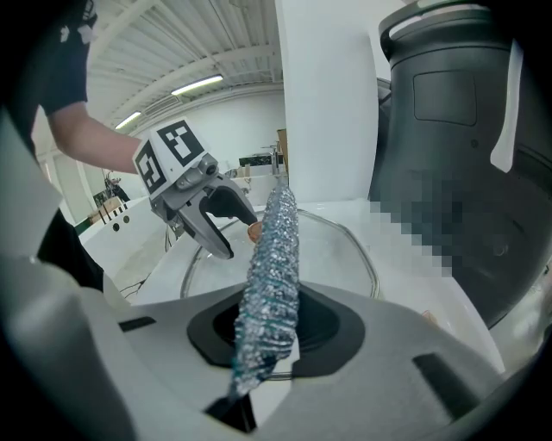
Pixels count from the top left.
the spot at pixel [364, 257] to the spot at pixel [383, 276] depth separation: 4 centimeters.
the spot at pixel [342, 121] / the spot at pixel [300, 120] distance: 11 centimeters.
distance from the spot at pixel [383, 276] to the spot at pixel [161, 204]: 33 centimeters.
